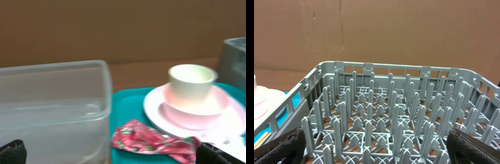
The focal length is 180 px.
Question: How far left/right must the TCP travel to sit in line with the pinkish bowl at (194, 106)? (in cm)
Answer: right: 14.5 cm

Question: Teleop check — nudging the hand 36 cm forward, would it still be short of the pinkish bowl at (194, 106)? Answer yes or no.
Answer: no

